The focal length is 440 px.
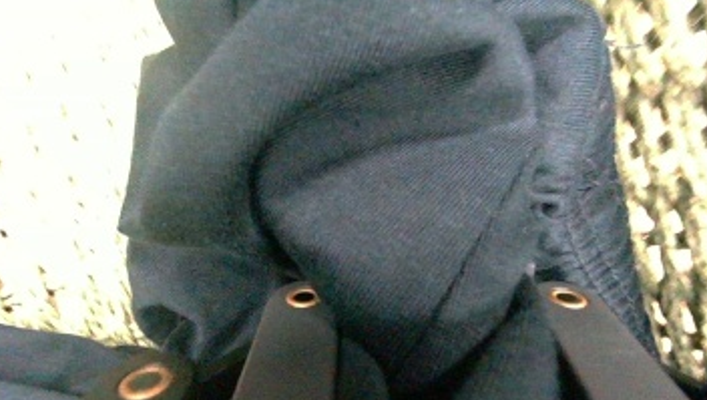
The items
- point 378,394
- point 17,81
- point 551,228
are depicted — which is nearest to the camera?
point 378,394

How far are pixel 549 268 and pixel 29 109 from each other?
0.163 metres

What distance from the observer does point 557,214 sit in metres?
0.092

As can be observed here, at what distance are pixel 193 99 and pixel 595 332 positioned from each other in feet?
0.239

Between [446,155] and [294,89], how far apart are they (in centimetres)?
2.7

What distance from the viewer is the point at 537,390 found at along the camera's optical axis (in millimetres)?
59

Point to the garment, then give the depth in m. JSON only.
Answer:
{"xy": [384, 157], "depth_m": 0.074}

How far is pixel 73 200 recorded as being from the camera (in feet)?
0.474

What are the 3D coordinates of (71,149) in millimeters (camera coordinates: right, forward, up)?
(-92, 145, 16)

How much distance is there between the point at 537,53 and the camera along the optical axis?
0.087 m

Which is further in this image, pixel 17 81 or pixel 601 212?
pixel 17 81

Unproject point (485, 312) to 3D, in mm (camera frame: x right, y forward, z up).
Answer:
(21, 69, -18)

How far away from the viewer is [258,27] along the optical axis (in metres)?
0.066

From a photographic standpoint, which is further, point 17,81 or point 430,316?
point 17,81

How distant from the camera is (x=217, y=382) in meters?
0.068

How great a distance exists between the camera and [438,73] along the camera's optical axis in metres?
0.070

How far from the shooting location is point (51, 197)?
0.473 feet
